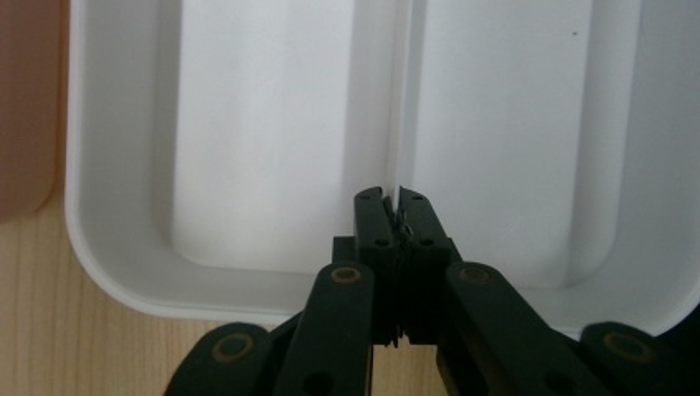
point <472, 73> z-depth:
14.4 cm
point <577, 172> / point <316, 147> distance:
11.1 cm
spatial distance point <289, 243> to point <595, 61>:
14.8 cm
point <273, 269> depth estimate:
15.3 cm
estimated depth of point <289, 243>:
15.0 cm
camera range to point <595, 61>:
14.7 cm
point <530, 263> range from camera:
15.6 cm
